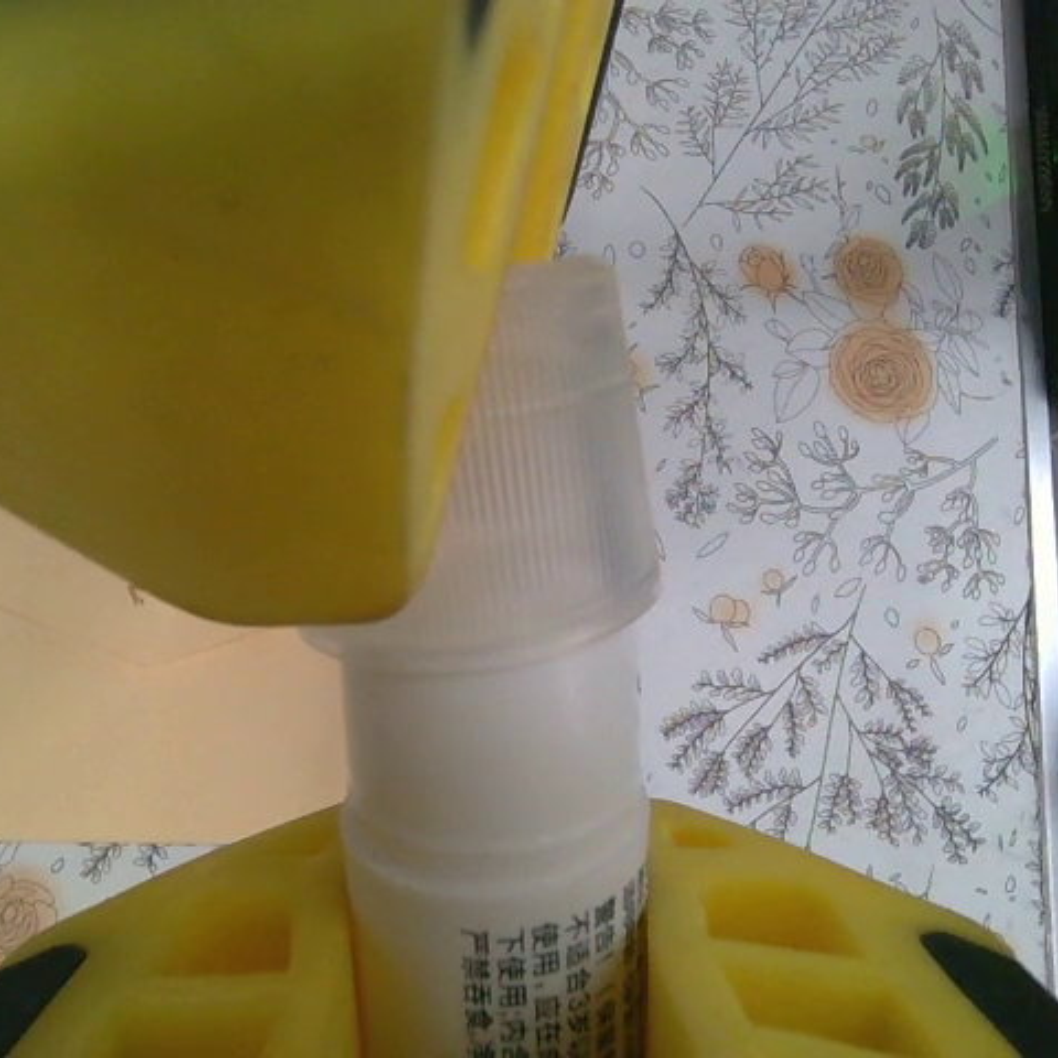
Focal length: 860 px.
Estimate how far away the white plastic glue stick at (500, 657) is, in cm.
6.1
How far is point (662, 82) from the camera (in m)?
0.33
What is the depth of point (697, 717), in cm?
27.5
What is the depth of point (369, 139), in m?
0.03
